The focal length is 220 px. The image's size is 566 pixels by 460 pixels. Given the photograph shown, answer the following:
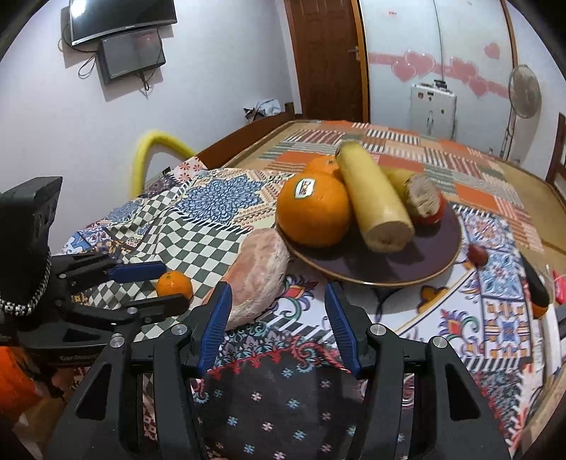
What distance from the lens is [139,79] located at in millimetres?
847

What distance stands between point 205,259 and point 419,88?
1756 millimetres

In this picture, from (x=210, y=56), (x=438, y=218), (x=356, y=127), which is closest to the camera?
(x=438, y=218)

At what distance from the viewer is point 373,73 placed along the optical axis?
1404 millimetres

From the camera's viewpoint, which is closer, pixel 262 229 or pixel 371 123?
pixel 262 229

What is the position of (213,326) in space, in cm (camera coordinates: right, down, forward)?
(-2.7, 3.9, 8.4)

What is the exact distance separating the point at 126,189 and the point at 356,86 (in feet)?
8.190

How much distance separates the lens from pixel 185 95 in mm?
1186

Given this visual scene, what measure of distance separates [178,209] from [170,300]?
0.596 ft

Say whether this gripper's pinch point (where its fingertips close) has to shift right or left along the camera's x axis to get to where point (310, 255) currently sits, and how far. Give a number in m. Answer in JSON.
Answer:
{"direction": "right", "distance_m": 0.026}

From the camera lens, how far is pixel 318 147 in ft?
2.904

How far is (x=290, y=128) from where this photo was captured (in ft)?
3.780

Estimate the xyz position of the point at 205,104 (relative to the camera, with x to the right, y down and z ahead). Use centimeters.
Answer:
(-52.9, -97.3, 136.4)

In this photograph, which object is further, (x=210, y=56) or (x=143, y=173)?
(x=210, y=56)

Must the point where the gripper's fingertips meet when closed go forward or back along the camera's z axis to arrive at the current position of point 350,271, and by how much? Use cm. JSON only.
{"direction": "forward", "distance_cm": 2.9}

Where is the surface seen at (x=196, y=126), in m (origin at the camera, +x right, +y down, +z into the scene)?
(-0.575, -0.780, 1.368)

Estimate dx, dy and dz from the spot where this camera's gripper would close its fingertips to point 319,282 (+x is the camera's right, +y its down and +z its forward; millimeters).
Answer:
(35, 3, 49)

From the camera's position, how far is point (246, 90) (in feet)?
5.606

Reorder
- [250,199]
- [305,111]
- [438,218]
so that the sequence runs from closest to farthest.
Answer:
[438,218] → [250,199] → [305,111]

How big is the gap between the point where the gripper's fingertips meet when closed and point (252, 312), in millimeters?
34

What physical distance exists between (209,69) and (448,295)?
185.3 centimetres

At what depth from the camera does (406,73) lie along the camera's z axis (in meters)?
1.234

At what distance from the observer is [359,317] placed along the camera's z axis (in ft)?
0.276

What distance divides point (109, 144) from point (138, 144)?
191mm

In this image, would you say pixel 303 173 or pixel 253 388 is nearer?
pixel 253 388

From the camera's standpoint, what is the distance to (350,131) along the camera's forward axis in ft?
3.312

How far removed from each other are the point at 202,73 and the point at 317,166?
1625 millimetres
